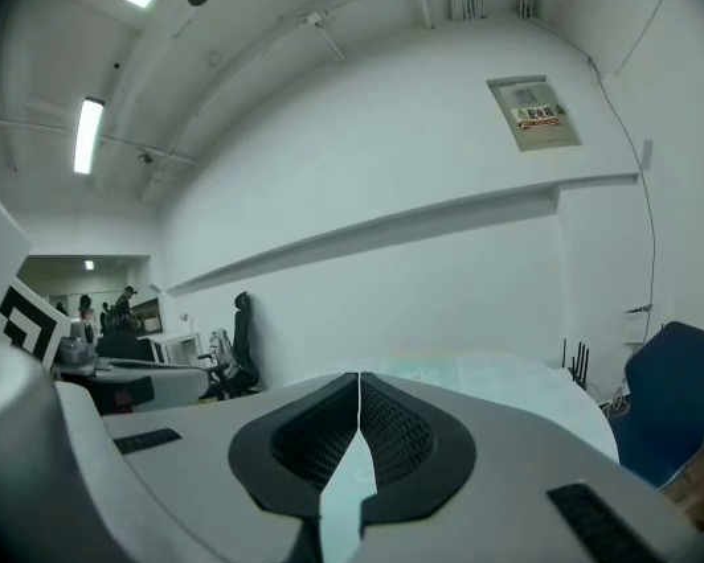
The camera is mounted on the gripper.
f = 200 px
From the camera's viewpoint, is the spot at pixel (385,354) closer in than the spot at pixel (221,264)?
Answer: yep
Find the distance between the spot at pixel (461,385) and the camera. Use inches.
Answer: 20.9 in
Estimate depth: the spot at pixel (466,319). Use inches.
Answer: 40.9 in
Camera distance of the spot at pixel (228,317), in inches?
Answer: 79.2 in
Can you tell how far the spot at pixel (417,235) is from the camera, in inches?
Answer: 44.7 in
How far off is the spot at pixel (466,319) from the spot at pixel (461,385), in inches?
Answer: 24.1 in
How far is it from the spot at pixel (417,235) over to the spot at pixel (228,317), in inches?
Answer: 81.3 in
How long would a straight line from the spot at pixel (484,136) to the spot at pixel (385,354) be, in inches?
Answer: 56.2 in
